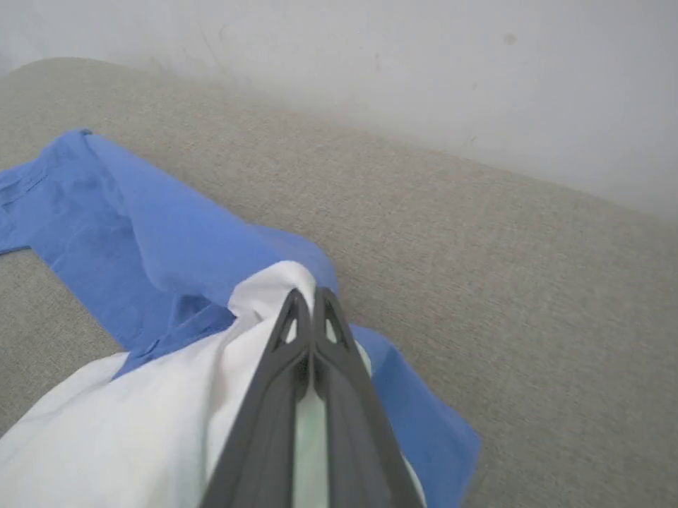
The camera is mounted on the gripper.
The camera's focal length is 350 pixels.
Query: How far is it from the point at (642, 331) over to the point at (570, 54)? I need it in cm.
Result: 23.1 centimeters
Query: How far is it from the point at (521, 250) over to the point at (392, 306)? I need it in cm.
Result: 9.5 centimeters
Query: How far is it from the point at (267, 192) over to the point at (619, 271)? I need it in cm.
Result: 23.7 centimeters
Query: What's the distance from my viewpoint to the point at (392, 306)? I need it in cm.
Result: 20.5 centimeters
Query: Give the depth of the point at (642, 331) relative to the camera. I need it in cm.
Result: 20.0 centimeters
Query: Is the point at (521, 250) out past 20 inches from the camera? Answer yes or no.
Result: No
